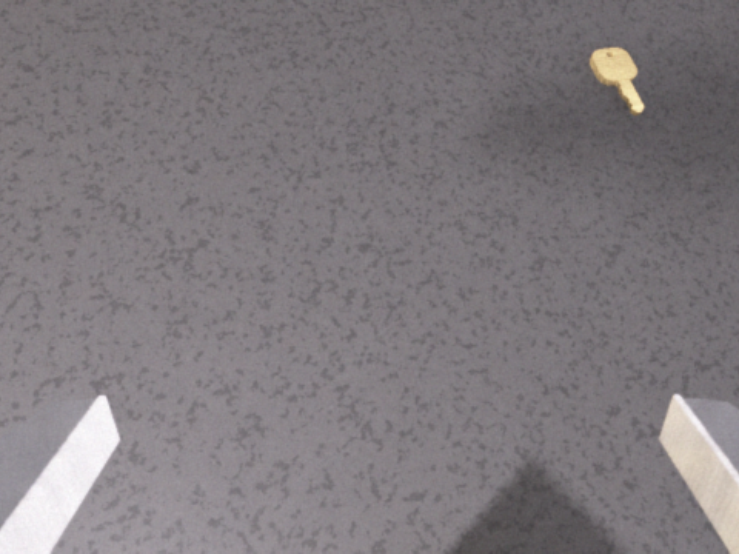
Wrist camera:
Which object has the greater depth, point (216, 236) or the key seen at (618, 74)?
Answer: the key seen at (618, 74)
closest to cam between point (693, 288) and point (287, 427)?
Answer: point (287, 427)
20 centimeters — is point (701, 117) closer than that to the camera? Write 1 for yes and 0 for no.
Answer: 0
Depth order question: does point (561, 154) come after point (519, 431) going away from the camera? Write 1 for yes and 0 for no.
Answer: 1
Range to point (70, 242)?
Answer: 22.4 centimeters
